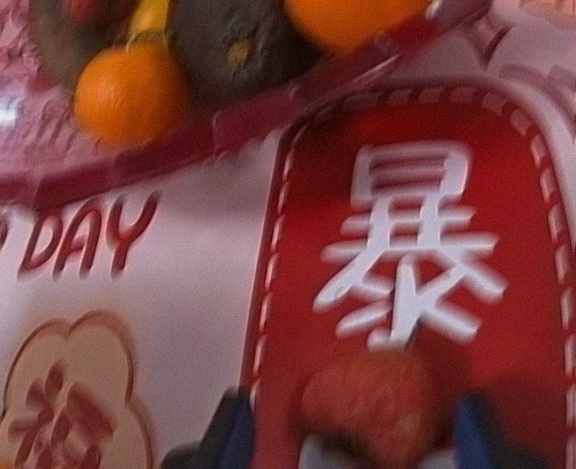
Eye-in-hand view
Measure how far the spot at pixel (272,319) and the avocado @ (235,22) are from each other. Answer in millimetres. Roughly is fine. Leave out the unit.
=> 89
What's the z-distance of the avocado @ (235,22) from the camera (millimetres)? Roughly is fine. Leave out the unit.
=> 146
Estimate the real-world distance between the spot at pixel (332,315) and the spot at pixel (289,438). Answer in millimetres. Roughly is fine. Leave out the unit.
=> 37
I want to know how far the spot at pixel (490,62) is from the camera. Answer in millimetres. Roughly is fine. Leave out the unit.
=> 174
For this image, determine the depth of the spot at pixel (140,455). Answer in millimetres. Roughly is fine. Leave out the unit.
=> 148
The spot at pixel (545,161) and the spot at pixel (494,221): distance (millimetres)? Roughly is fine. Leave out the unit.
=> 27
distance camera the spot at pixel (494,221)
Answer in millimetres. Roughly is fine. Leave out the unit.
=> 145
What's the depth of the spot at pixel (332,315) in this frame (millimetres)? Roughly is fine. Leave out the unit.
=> 149
